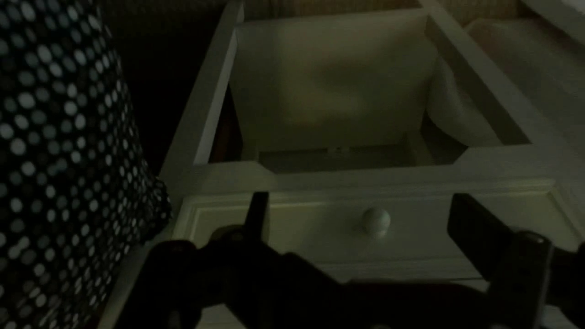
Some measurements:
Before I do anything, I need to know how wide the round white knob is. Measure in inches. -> Approximately 0.8 in.
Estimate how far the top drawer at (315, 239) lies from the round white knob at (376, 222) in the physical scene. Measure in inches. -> roughly 1.7 in
